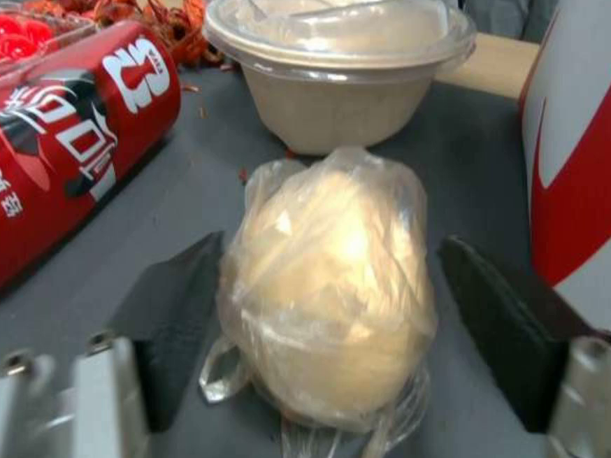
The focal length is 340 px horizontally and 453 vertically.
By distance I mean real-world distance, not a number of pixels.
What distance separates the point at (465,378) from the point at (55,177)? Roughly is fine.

approximately 19 cm

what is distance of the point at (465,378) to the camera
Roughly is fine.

approximately 14 cm

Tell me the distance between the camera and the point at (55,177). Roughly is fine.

approximately 15 cm

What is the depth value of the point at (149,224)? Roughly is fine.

approximately 18 cm

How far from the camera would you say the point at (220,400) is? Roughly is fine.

approximately 12 cm

